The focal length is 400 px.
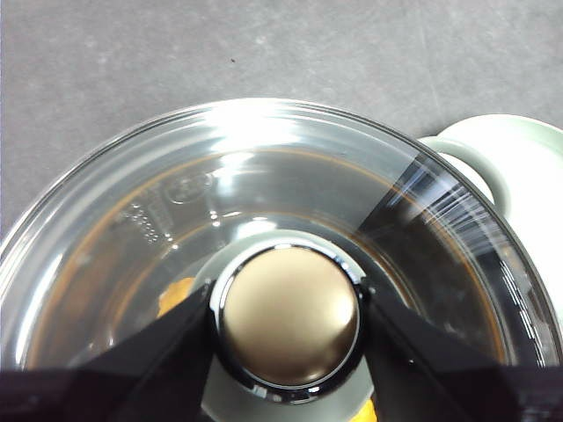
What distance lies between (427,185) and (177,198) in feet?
0.390

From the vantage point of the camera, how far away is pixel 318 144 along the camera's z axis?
0.190m

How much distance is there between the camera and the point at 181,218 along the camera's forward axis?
0.193m

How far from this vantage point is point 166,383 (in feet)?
0.274

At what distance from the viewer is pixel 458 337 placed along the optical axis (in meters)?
0.179

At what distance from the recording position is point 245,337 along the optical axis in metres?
0.099

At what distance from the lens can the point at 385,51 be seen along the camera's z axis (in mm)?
429

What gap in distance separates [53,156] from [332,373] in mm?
338

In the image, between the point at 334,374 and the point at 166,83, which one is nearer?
the point at 334,374

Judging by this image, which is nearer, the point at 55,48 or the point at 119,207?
the point at 119,207

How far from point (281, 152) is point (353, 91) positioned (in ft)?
0.794

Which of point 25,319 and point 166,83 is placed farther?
point 166,83

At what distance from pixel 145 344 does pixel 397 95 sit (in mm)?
377

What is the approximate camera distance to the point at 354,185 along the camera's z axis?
19.5 centimetres

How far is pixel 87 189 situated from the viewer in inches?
6.77

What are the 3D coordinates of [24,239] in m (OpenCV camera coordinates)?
(-0.106, 0.011, 0.161)

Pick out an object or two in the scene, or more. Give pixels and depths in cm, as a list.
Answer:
- grey-green knob (288, 315): 10.1 cm

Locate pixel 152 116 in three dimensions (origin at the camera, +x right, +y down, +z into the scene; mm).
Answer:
(-125, -88, 370)
